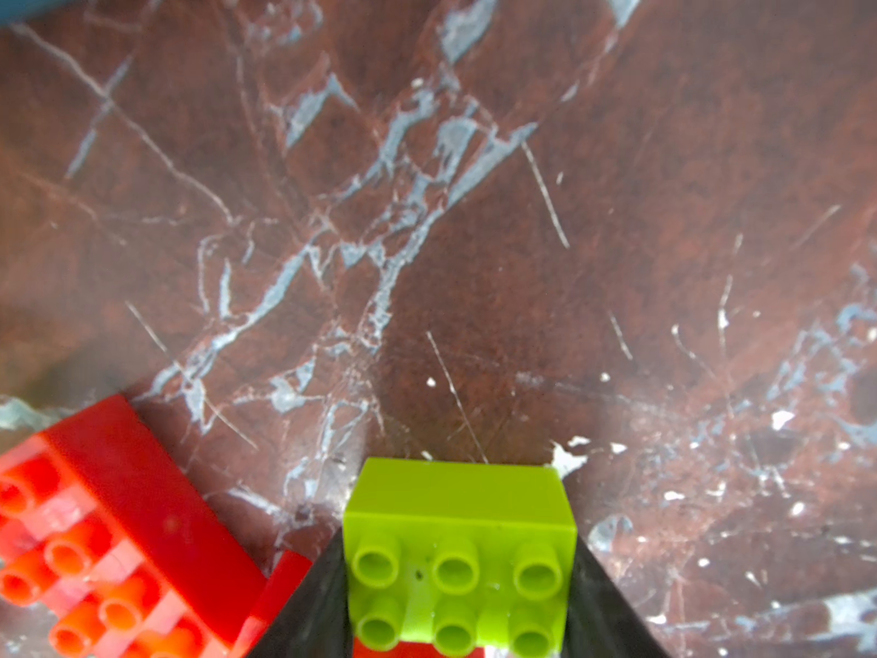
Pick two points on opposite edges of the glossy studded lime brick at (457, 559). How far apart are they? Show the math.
Actual span ~ 4.6 cm
Opposite edges: (345, 554), (572, 565)
Span in pixels = sqrt((572 - 345)**2 + (565 - 554)**2) = 227 px
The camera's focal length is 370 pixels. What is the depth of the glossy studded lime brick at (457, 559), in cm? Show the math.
Depth = focal length * actual span / span in pixels = 370 * 4.6 / 227 = 7.5 cm
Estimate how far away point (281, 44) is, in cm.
7.2
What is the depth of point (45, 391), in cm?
9.4
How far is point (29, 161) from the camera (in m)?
0.080
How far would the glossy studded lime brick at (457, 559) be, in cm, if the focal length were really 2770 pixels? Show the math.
Depth = focal length * actual span / span in pixels = 2770 * 4.6 / 227 = 56.1 cm
